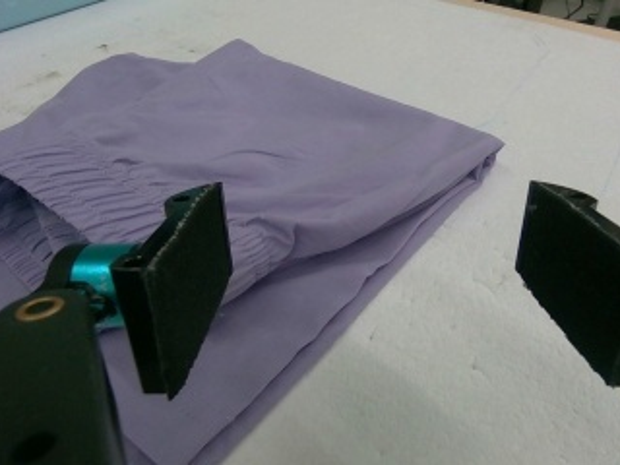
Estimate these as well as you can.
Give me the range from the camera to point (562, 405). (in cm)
13.4 cm.
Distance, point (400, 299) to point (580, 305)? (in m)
0.085 m.
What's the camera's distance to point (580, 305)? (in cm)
8.6 cm.
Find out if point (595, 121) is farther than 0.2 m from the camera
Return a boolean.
True
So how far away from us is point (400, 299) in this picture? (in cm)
16.8 cm.
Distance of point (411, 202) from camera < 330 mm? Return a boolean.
True
